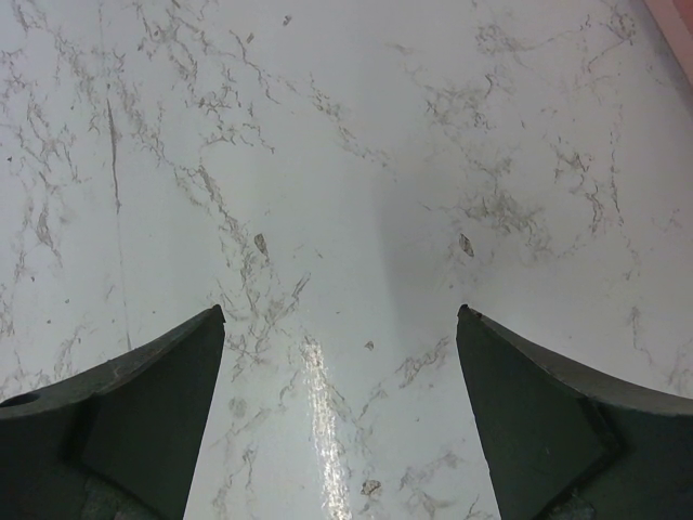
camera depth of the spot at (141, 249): 30.1 cm
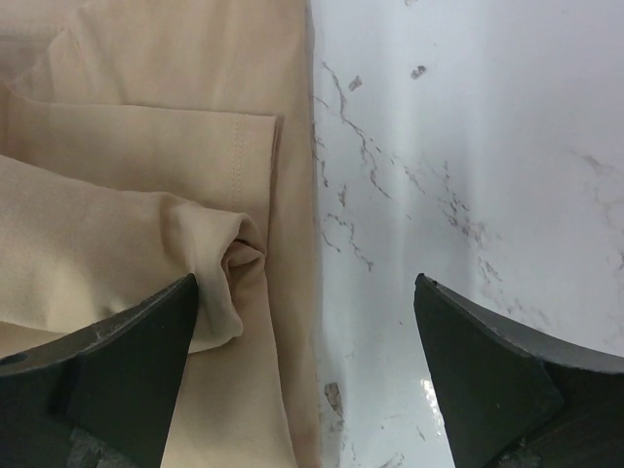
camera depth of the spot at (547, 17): 16.2 cm
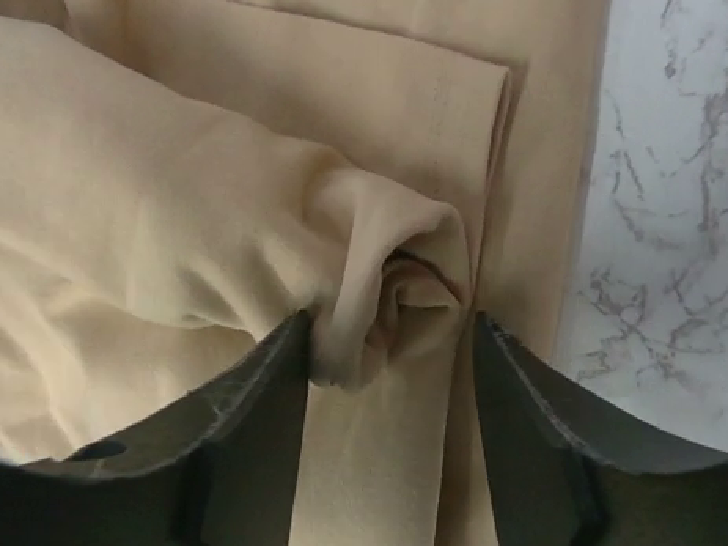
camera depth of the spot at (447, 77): 14.6 cm
